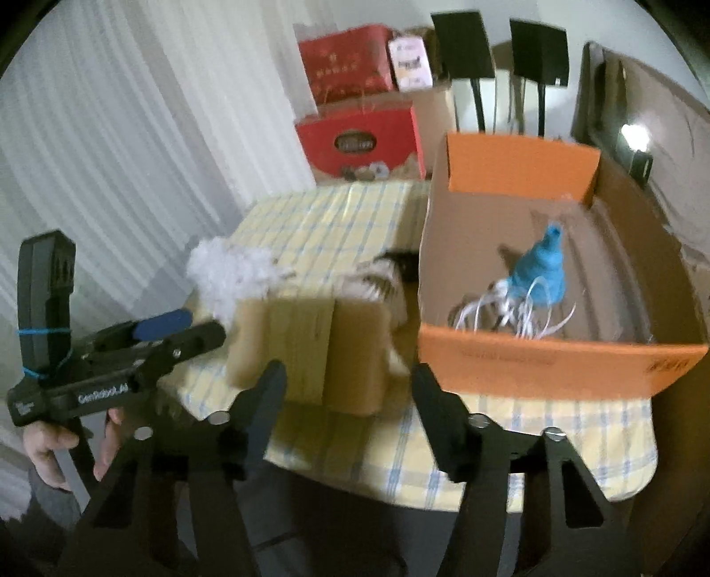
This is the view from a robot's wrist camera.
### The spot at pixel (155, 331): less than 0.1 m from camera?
no

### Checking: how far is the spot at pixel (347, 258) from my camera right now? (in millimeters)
About 327 mm.

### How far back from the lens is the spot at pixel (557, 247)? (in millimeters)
Depth: 183 mm.

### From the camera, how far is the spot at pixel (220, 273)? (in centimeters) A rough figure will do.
About 28 cm.

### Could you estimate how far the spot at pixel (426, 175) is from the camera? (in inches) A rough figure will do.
About 29 in from the camera.

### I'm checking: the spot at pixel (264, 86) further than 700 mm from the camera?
no

